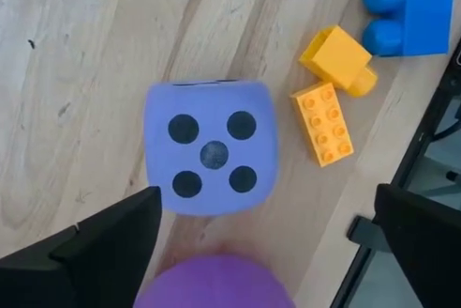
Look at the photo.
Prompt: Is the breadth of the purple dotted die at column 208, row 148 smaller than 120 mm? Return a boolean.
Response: True

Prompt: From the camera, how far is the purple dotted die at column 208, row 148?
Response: Around 17.5 cm.

